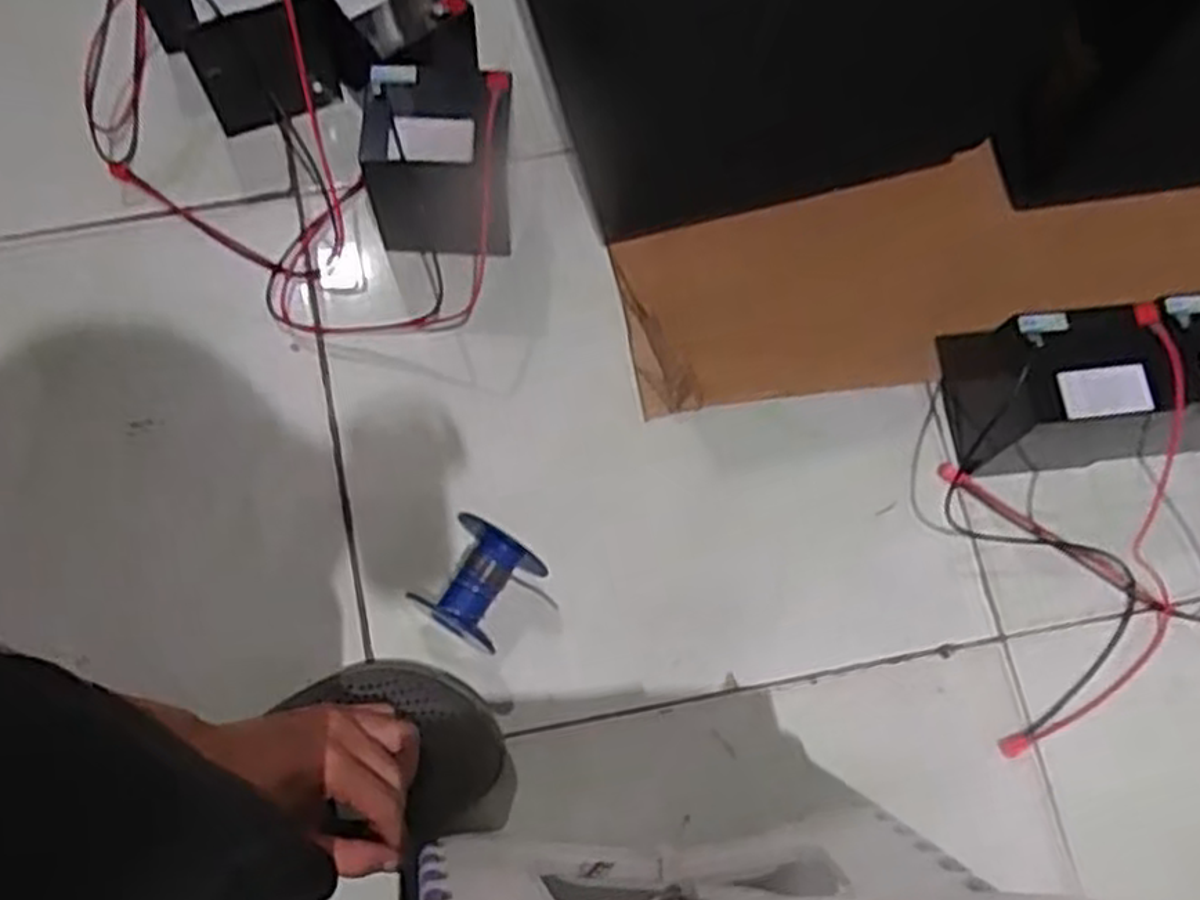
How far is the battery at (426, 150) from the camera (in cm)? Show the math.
Endpoints: (435, 69), (436, 257)
Real span ≈ 12.3 cm
Span in the image = √((436 − 435)² + (257 − 69)²) = 188 px
Focal length ≈ 950 px
Depth = focal length × real span / span in the image = 950 × 12.3 / 188 = 62.2 cm
